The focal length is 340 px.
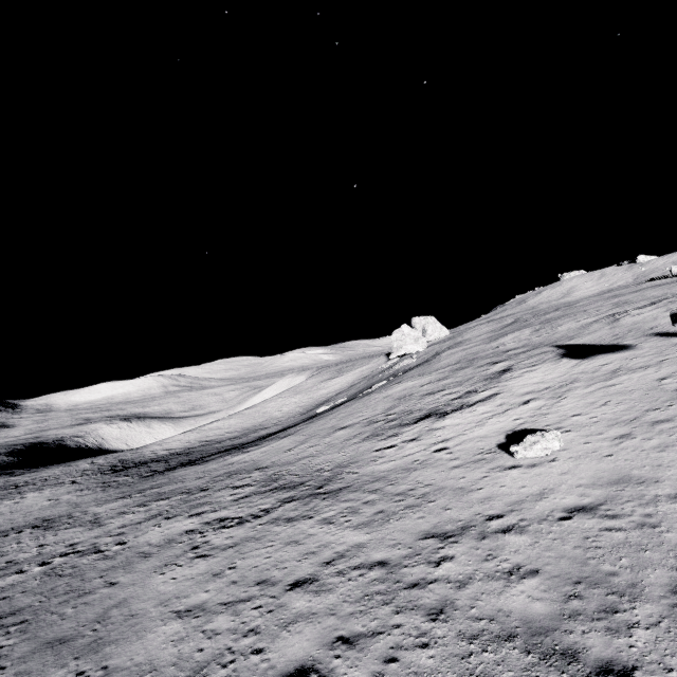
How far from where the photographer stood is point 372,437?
21578 mm

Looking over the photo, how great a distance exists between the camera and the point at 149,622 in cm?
1055

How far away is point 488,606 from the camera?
24.9 ft

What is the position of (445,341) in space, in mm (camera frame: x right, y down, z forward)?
(19557, 482, 61656)

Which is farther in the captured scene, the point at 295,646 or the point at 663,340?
the point at 663,340

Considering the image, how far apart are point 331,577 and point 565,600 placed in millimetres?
6049

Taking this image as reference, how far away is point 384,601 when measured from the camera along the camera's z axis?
28.3ft

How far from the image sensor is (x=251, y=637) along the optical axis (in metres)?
8.74

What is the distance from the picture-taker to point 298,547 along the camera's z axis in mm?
12281

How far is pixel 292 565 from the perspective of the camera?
11.3 metres

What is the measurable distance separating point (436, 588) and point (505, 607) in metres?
1.67

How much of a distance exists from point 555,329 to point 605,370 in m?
15.9

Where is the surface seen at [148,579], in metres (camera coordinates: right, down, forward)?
(-7.39, 9.36, 13.17)

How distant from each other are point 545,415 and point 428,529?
896 cm

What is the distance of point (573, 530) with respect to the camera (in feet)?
29.3

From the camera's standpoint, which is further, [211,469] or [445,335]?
[445,335]

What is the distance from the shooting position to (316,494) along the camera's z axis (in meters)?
16.2

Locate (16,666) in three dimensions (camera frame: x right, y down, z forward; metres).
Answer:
(-9.60, 9.79, 10.09)

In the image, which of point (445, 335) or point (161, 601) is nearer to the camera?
point (161, 601)

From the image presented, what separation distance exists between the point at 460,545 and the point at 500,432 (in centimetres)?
767

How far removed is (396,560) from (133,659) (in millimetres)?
7609

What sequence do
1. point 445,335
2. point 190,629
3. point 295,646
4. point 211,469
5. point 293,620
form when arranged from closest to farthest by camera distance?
1. point 295,646
2. point 293,620
3. point 190,629
4. point 211,469
5. point 445,335

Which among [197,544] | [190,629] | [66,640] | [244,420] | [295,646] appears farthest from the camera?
[244,420]
